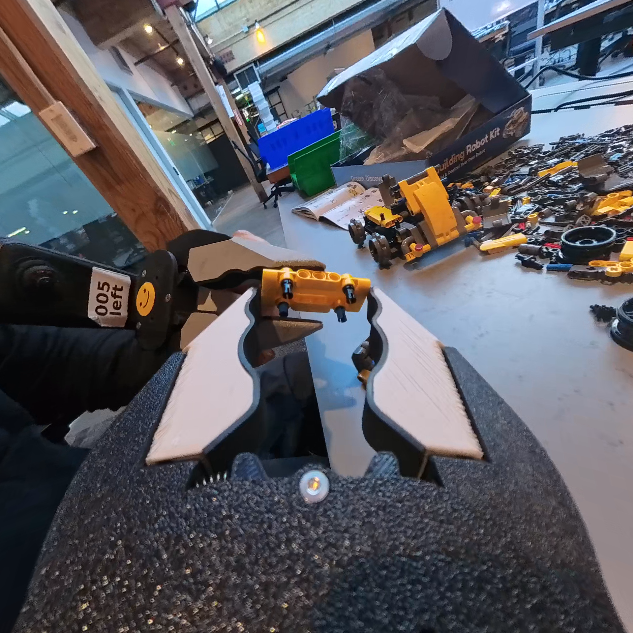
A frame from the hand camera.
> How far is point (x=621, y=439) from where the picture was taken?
~12.5 cm
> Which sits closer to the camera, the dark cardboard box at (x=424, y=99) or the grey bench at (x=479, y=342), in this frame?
the grey bench
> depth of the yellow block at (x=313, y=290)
~13.6 cm
